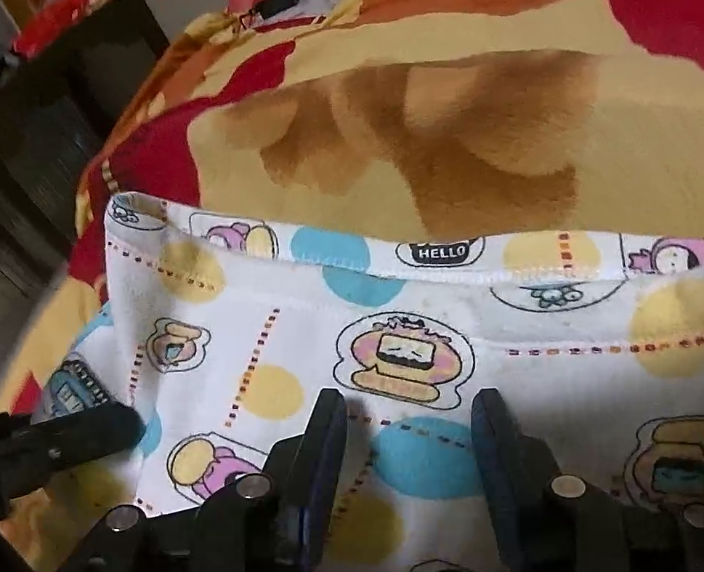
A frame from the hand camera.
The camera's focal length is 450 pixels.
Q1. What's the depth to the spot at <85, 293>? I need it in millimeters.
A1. 314 mm

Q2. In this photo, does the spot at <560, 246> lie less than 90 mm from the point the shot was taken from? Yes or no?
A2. no

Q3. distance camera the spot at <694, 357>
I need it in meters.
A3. 0.086 m

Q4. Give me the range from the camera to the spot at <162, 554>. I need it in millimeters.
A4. 67 mm

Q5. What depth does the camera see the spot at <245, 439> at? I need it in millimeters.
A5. 133 mm

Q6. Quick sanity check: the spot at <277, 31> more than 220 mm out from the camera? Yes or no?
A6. yes

